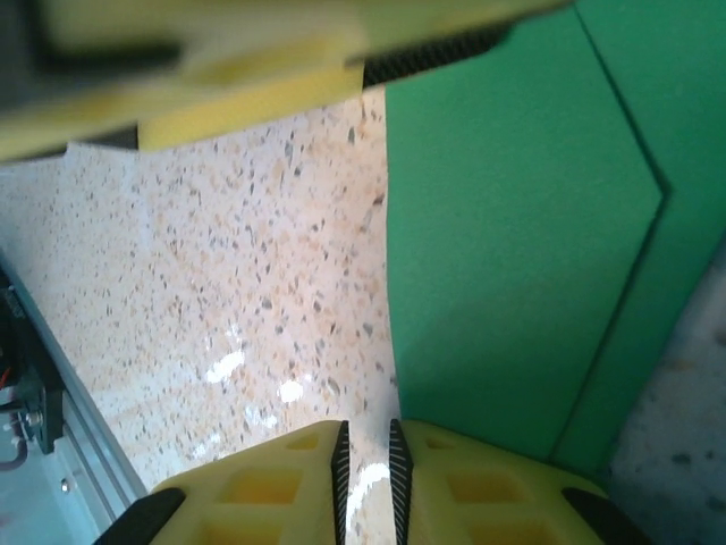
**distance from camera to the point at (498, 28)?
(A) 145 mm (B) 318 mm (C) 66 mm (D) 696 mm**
C

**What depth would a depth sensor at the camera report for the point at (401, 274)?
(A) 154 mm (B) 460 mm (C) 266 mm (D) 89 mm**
D

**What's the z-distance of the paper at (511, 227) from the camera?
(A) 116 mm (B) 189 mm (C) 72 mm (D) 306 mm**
C

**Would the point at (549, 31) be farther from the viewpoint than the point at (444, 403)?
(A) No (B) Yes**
A

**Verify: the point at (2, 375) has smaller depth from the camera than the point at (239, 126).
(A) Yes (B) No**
B

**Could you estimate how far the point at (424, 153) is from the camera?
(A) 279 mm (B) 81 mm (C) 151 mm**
B

